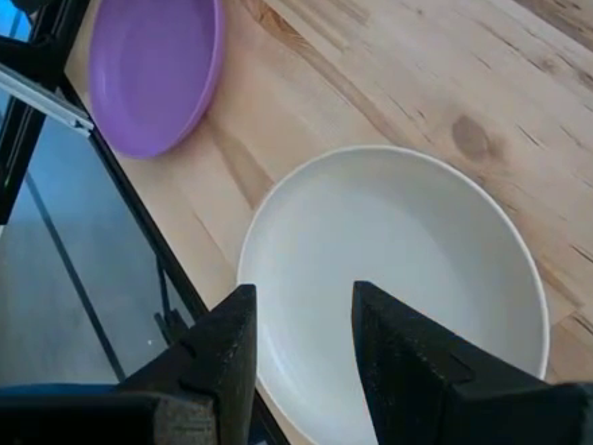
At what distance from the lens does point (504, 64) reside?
249 millimetres

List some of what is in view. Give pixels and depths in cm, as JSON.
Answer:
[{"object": "cream plate", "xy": [403, 240], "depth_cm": 28.4}]

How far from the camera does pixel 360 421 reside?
0.954 feet

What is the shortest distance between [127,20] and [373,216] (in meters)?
0.34

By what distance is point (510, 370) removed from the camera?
0.219 feet

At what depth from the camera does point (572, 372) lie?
235 mm

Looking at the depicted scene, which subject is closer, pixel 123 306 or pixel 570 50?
pixel 570 50

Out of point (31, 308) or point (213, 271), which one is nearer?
point (213, 271)

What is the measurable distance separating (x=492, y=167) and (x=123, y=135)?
13.77 inches

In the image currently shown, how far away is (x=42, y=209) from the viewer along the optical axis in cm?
227.5

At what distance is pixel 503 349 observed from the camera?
24.8 centimetres

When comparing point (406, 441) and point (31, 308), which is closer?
point (406, 441)

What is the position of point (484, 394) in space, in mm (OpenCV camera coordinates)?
(24, 22, 58)

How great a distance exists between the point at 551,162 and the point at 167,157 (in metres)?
0.32

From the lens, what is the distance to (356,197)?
0.990 feet

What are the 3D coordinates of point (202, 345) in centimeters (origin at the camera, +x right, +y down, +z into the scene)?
(-1.5, 2.0, 7.0)

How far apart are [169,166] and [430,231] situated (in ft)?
0.85

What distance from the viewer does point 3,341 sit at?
271.0cm
